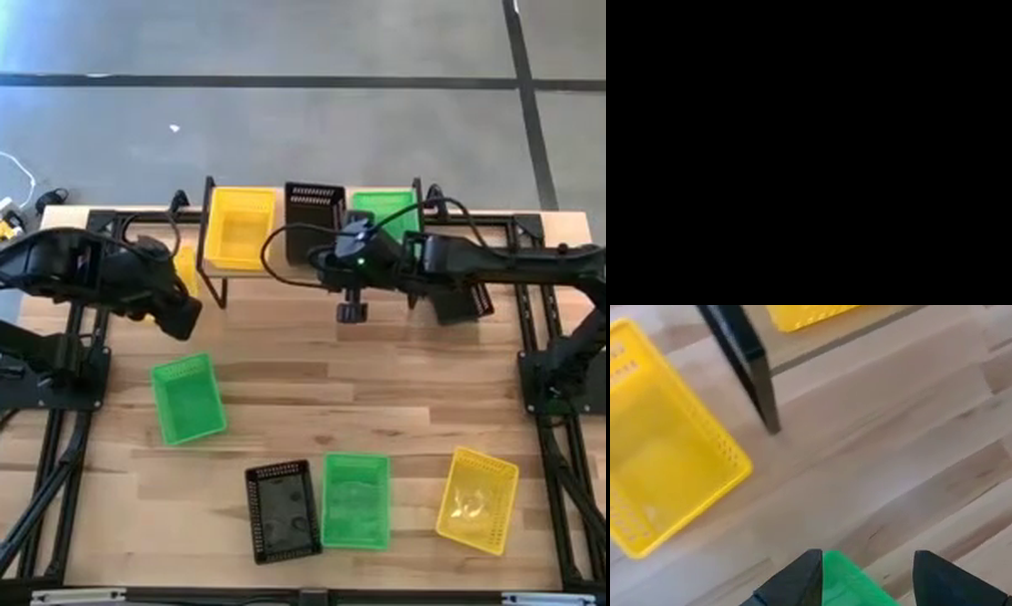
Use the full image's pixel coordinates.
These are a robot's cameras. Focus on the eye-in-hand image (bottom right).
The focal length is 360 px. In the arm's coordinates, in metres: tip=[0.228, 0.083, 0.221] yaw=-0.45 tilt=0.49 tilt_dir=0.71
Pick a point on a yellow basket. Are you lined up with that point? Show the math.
Yellow basket: pixel (623, 430)
Going straight down, the gripper lands at: (801, 549)
Error right in the image ≈ -0.161 m
Error up in the image ≈ 0.106 m
Image right, in the arm's axes = (cos(yaw), sin(yaw)) = (cos(-0.45), sin(-0.45)) = (0.900, -0.435)
Image up, in the arm's axes = (-sin(yaw), cos(yaw)) = (0.435, 0.900)
Move = error right * image right + error up * image up = -0.161 * (0.900, -0.435) + 0.106 * (0.435, 0.900) = (-0.099, 0.165) m
New position = tip + move = (0.228, 0.083) + (-0.099, 0.165) = (0.129, 0.248) m
Distance to move = sqrt((-0.099)^2 + 0.165^2) = 0.192 m
Lined up (within 0.02 m)? 0.192 >= 0.02, so no
